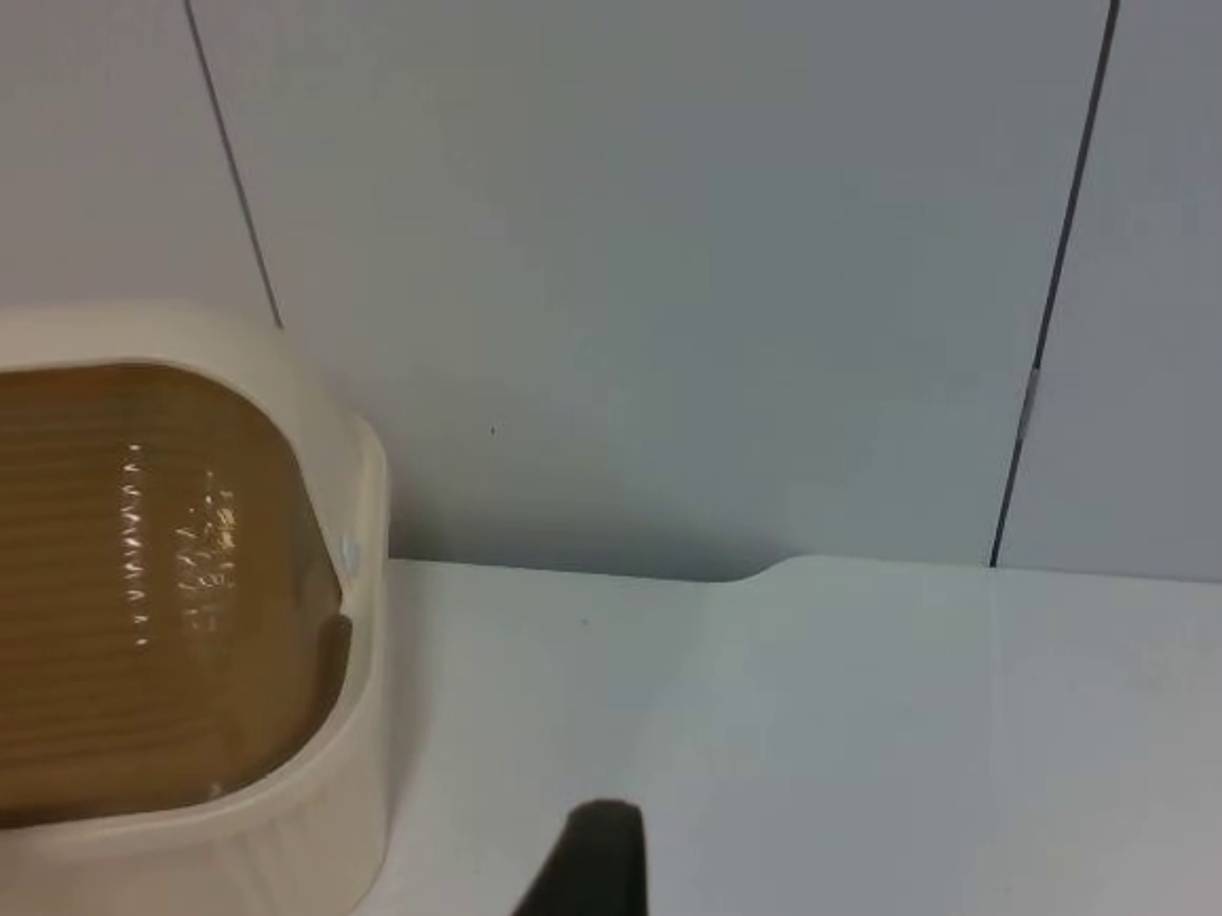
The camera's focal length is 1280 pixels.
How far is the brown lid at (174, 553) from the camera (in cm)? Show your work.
Physical size ≈ 16.4 cm
Edges: (174, 370), (174, 805)
Size in pixels = 805 - 370 = 435 px
Depth = focal length * physical size / size in pixels = 1280 * 16.4 / 435 = 48.3 cm
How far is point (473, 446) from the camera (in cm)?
74.8
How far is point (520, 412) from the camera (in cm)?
72.5
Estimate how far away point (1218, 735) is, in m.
0.668
